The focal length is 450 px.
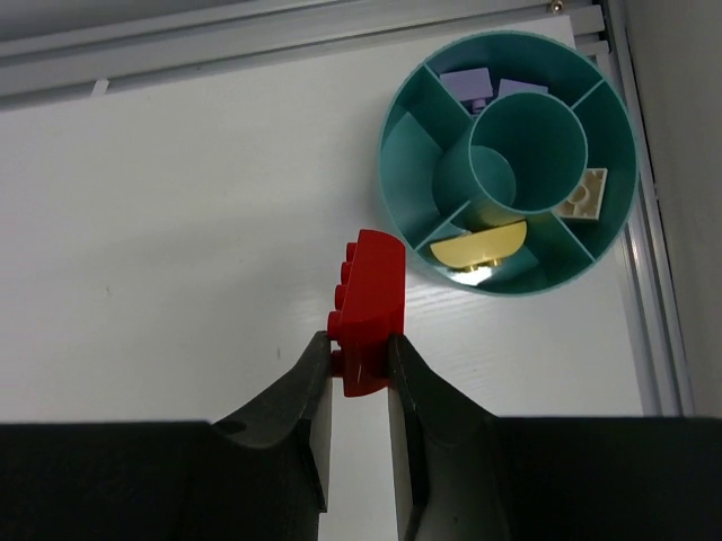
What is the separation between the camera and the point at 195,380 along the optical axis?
1.083 feet

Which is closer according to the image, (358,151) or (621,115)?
(621,115)

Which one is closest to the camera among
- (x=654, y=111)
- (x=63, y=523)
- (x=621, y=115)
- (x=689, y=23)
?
(x=63, y=523)

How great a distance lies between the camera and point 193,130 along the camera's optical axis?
328 mm

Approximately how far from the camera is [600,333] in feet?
1.131

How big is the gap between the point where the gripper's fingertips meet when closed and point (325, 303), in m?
0.188

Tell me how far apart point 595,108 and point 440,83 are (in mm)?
95

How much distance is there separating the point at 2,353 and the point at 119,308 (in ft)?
0.296

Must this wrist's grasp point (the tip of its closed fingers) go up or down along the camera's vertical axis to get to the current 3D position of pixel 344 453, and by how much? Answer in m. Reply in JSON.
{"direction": "down", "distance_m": 0.114}

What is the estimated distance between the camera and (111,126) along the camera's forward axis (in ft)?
1.068

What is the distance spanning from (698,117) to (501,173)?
15.8cm

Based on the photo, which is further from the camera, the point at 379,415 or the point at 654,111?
the point at 654,111

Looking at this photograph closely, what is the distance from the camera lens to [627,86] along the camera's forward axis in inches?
14.32

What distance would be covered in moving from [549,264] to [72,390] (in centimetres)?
35.2

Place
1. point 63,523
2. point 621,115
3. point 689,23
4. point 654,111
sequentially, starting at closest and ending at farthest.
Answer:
point 63,523 → point 621,115 → point 689,23 → point 654,111

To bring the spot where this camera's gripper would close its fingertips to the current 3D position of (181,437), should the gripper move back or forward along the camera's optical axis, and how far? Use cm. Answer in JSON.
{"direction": "back", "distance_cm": 11.6}

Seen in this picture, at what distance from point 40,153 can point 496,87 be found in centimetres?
32.9

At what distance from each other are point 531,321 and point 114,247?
1.049 ft

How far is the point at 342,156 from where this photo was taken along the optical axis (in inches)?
13.13

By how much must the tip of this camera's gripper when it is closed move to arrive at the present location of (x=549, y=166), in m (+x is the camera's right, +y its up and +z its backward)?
(0.107, 0.085, -0.105)

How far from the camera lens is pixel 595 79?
247mm

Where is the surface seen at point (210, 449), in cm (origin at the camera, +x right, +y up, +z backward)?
(-1.2, -1.3, -3.3)

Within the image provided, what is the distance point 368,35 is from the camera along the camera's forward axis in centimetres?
35.1

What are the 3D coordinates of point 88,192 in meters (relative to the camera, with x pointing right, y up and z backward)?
(-0.208, 0.062, -0.325)

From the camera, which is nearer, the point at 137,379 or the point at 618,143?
the point at 618,143

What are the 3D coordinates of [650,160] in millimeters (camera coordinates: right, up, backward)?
(241, 99, -376)

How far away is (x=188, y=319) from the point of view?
0.329m
